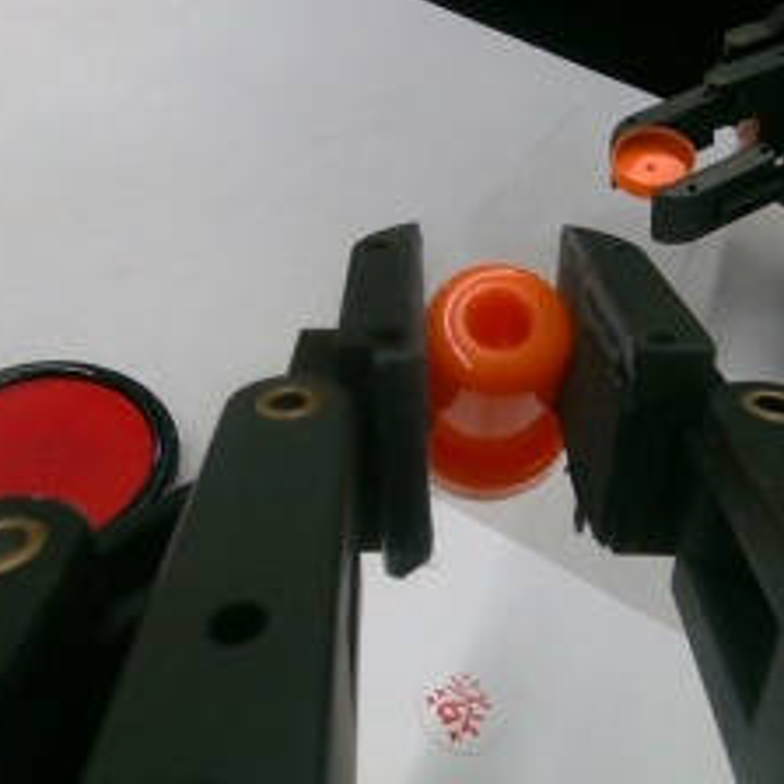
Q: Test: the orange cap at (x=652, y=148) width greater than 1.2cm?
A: yes
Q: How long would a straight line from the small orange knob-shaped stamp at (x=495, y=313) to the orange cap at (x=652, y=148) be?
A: around 17.3cm
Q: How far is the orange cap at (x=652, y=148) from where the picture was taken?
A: around 25.0cm
